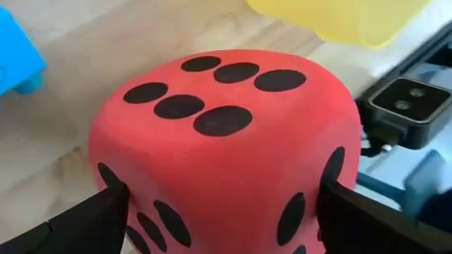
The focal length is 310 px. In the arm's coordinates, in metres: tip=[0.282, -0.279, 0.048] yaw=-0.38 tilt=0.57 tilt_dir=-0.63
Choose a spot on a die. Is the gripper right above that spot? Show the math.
Die: at (229, 155)
Going straight down, the gripper lands at: (220, 193)
Gap right in the picture ~ -0.010 m, ignoring height (the point only appears right of the landing spot because of the viewpoint)
Gap up in the picture ~ 0.027 m
Picture right, in the arm's axes = (cos(yaw), sin(yaw)) = (cos(-0.38), sin(-0.38)) = (0.929, -0.371)
Picture up, in the arm's axes = (-sin(yaw), cos(yaw)) = (0.371, 0.929)
Move = gap right * picture right + gap up * picture up = -0.010 * (0.929, -0.371) + 0.027 * (0.371, 0.929) = (0.001, 0.029) m
New position = tip + move = (0.282, -0.279) + (0.001, 0.029) = (0.283, -0.250) m
Length of the move = sqrt(0.001**2 + 0.029**2) = 0.029 m
Lined up (within 0.02 m)? 0.029 >= 0.02, so no
